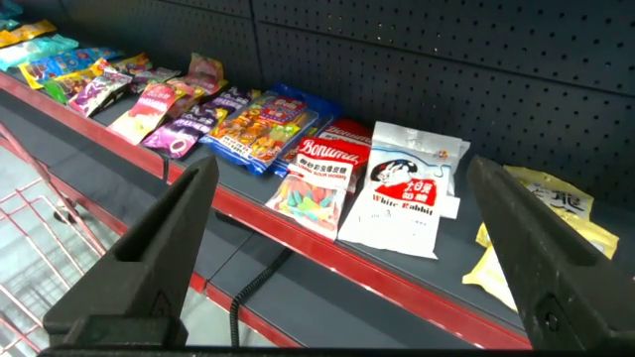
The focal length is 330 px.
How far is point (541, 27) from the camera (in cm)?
43.5
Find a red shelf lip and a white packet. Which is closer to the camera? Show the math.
Red shelf lip: pixel (435, 308), depth ≈ 42.8 cm
White packet: pixel (404, 198), depth ≈ 48.1 cm
Compare the depths: 42.8 < 48.1
Closer: red shelf lip
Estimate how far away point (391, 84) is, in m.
0.601
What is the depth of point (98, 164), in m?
1.191
